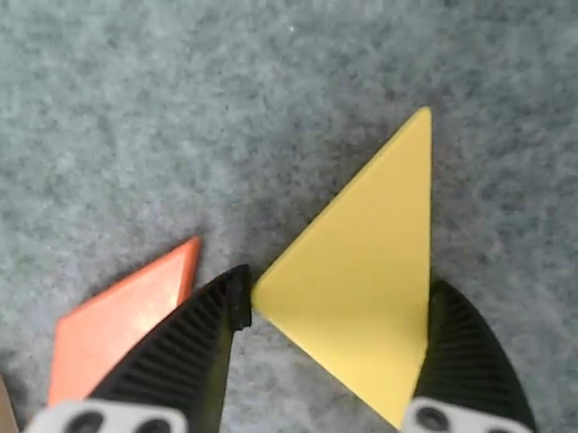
camera range to the yellow triangle located at column 366, row 280:
11 centimeters
distance camera to pixel column 251, row 130:
12 centimeters
pixel column 526, row 328 camera distance:
12 centimeters
foreground pick, pixel column 100, row 101 vs pixel column 41, row 367:
pixel column 100, row 101
pixel column 47, row 170 observed depth:
13 centimeters
pixel column 63, row 108 depth estimate:
12 centimeters
pixel column 108, row 226 camera depth:
13 centimeters
